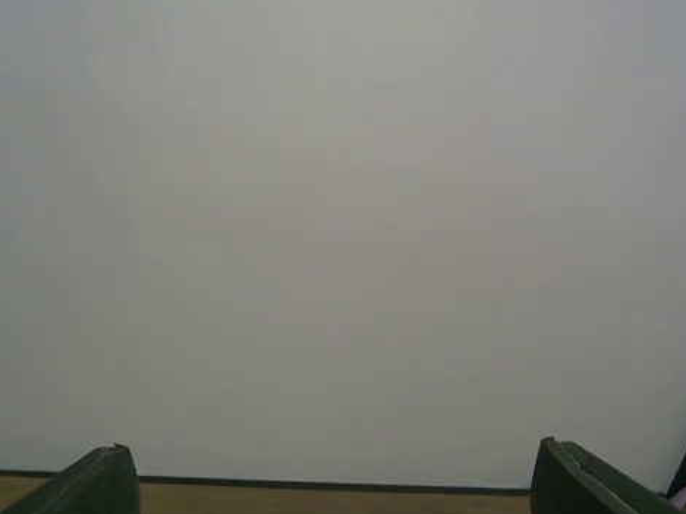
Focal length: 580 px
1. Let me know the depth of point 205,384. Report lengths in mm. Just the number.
654
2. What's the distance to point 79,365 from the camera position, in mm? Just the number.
607
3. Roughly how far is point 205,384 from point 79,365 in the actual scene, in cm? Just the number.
13.7
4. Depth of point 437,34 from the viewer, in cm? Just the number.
59.9
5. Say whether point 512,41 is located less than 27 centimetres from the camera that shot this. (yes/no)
No
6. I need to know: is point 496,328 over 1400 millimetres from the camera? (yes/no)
No
